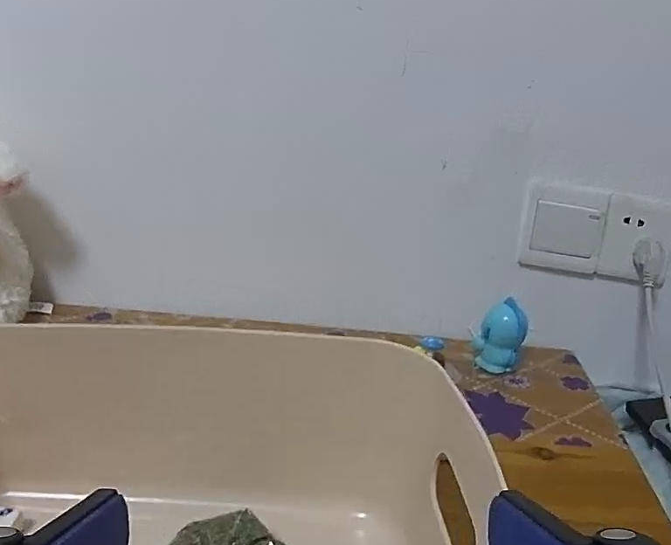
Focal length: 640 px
viewer distance to pixel (332, 263): 66.4 centimetres
camera distance pixel (370, 362) minus pixel (462, 472): 7.7 centimetres
measured depth of pixel (157, 335): 35.4 centimetres
pixel (183, 387) depth (from camera): 36.2 centimetres
